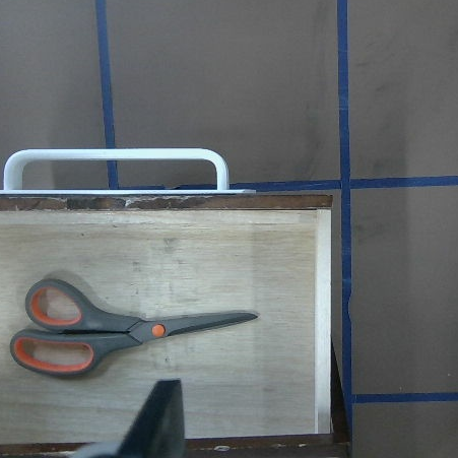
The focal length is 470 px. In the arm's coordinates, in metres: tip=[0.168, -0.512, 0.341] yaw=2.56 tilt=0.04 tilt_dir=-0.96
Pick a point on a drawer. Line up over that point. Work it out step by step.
Drawer: pixel (175, 254)
Going straight down, the gripper lands at: (312, 263)
Offset right in the image: about -0.114 m
Offset up in the image: about 0.009 m
Image right, in the arm's axes = (cos(yaw), sin(yaw)) = (cos(2.56), sin(2.56)) = (-0.836, 0.549)
Image up, in the arm's axes = (-sin(yaw), cos(yaw)) = (-0.549, -0.836)
Move = offset right * image right + offset up * image up = -0.114 * (-0.836, 0.549) + 0.009 * (-0.549, -0.836) = (0.090, -0.070) m
Goal = tip + move = (0.168, -0.512) + (0.090, -0.070) = (0.258, -0.582) m
Length of the move = sqrt(0.090^2 + (-0.070)^2) = 0.114 m
Lined up to begin with (within 0.02 m)? 0.114 >= 0.02, so no
